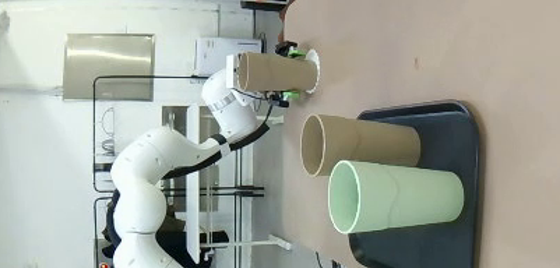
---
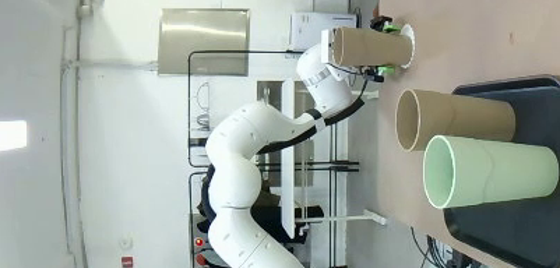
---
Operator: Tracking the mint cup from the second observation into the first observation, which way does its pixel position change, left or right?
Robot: left
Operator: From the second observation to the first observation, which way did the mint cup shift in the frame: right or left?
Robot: left
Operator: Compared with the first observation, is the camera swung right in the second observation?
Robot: no
